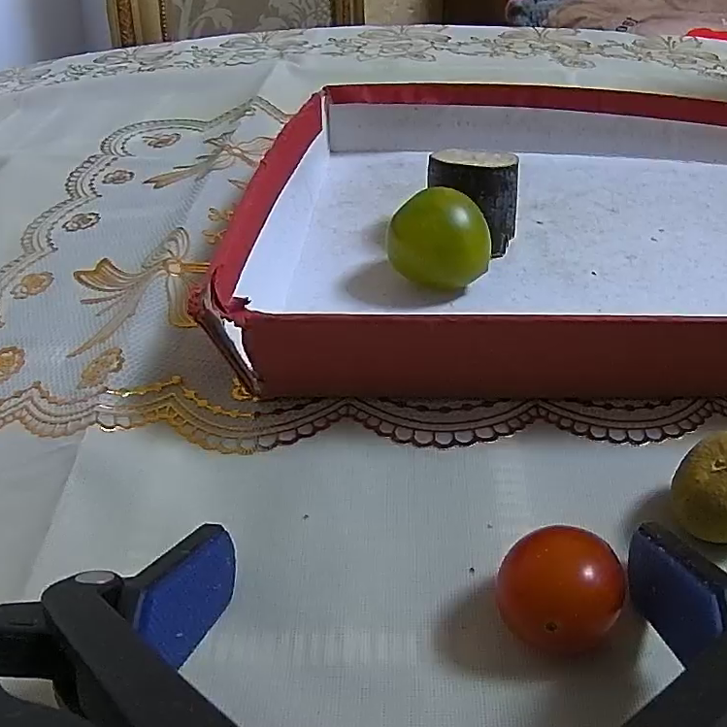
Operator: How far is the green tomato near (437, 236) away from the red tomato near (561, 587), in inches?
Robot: It's about 5.1 in.
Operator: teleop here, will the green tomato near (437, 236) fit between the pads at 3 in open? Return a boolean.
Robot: true
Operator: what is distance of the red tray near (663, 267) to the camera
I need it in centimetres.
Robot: Its depth is about 26.2 cm.
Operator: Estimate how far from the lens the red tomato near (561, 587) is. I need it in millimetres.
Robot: Roughly 132 mm from the viewpoint.
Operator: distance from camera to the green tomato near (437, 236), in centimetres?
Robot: Around 22.9 cm.
